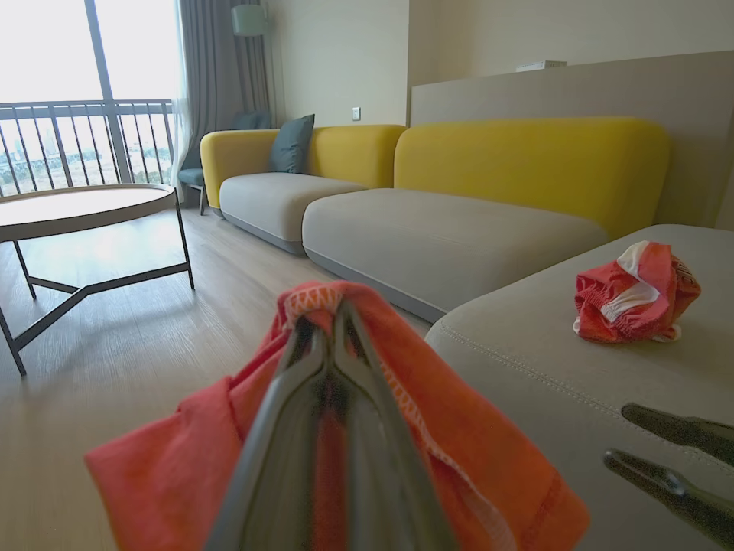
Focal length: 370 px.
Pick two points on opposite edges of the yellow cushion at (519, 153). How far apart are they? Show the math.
Physical span ≈ 104.3 cm
Edges: (410, 128), (660, 187)
Apparent span = √((660 − 410)² + (187 − 128)²) = 257 px
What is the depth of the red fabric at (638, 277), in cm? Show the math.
Physical span ≈ 12.8 cm
Edges: (638, 243), (638, 340)
Apparent span = 340 − 243 = 97 px
Distance = focal length × physical span ÷ apparent span = 370 × 12.8 ÷ 97 = 48.8 cm
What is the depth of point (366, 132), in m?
2.085
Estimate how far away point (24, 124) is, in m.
2.757
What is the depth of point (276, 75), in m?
3.283
